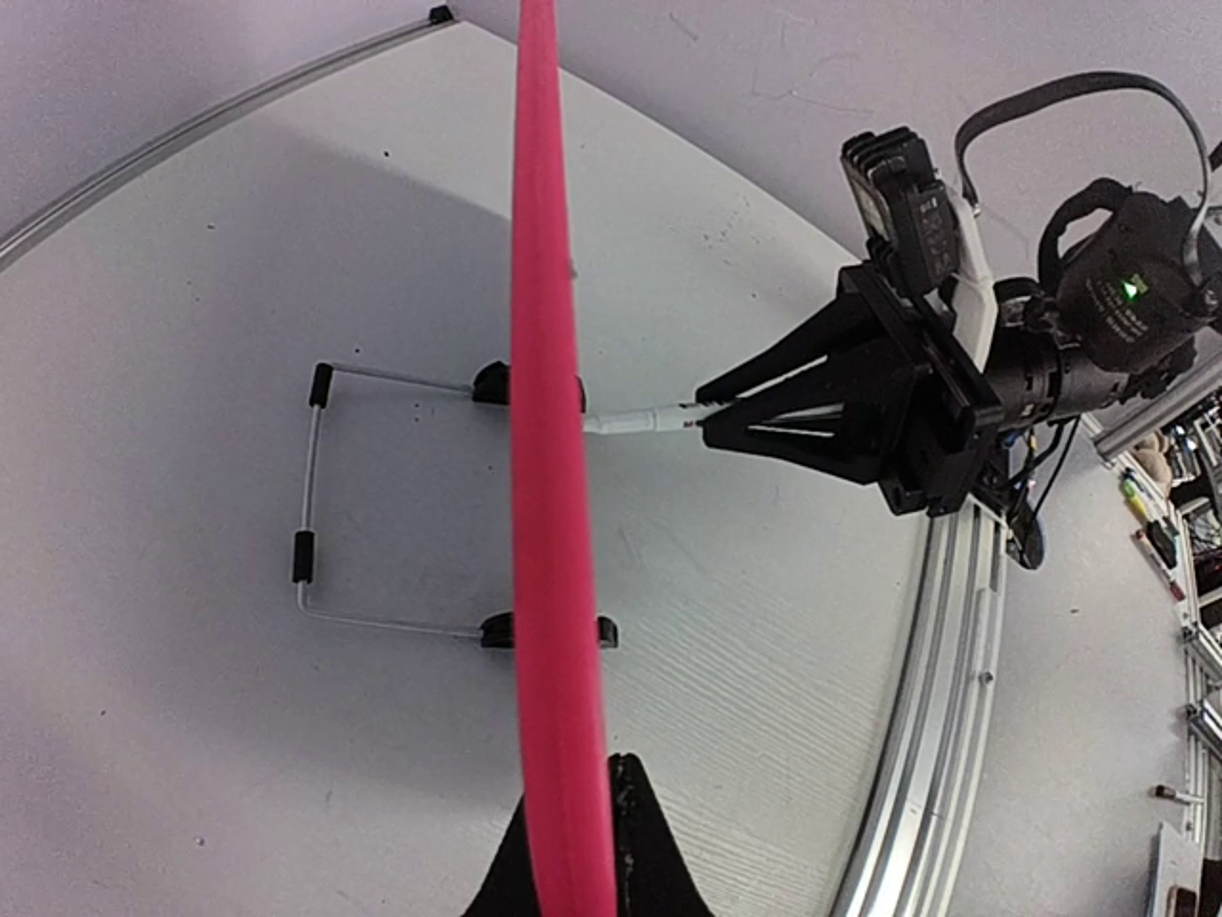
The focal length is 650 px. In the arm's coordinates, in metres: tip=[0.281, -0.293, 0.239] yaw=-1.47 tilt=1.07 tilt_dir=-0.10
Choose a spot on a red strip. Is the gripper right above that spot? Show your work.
Red strip: pixel (554, 553)
Spot straight below the gripper: (429, 806)
Offset right in the image ≈ -0.022 m, after correcting for the viewing angle (in raw pixels, the point is right of the landing spot)
Offset up in the image ≈ 0.015 m
Image right, in the arm's axes = (cos(yaw), sin(yaw)) = (cos(-1.47), sin(-1.47)) = (0.101, -0.995)
Image up, in the arm's axes = (-sin(yaw), cos(yaw)) = (0.995, 0.101)
Move = offset right × image right + offset up × image up = -0.022 × (0.101, -0.995) + 0.015 × (0.995, 0.101) = (0.013, 0.023) m
Target = tip + move = (0.281, -0.293) + (0.013, 0.023) = (0.294, -0.270) m
Length of the move = √(0.013² + 0.023²) = 0.026 m
Lined up (within 0.02 m)? 0.026 ≥ 0.02, so no
